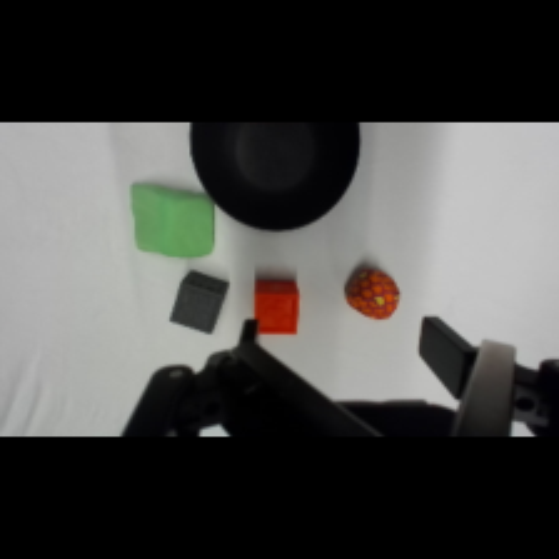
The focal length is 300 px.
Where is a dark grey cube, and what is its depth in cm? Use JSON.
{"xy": [200, 300], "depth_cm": 37.4}
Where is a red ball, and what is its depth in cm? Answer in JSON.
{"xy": [373, 290], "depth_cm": 36.9}
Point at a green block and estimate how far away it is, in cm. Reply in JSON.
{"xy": [173, 218], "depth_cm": 34.7}
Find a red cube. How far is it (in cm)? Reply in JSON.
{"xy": [278, 305], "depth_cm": 38.0}
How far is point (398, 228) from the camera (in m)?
0.404
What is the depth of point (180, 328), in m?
0.437
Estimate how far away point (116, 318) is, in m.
0.428
